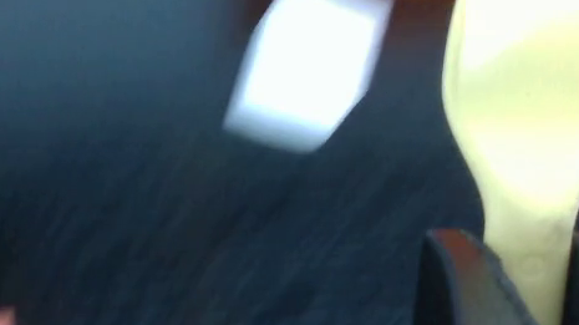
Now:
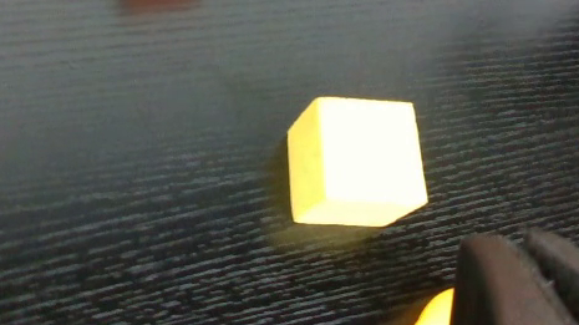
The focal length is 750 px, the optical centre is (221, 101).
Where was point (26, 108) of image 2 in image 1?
out of view
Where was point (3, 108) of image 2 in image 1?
out of view
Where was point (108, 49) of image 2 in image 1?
out of view
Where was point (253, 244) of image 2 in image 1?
out of view
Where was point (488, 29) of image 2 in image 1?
out of view
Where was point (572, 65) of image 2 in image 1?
out of view
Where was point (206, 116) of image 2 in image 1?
out of view
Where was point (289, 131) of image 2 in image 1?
out of view
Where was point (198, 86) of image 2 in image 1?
out of view
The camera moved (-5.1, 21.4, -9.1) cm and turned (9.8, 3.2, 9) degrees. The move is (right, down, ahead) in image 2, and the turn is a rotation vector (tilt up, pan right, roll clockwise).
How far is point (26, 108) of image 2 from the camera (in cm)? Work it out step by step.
Same point in image 1: out of view, so can't triangulate
Depth ~ 27.8 cm
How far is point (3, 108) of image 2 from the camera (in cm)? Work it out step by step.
Same point in image 1: out of view, so can't triangulate
Depth ~ 27.6 cm
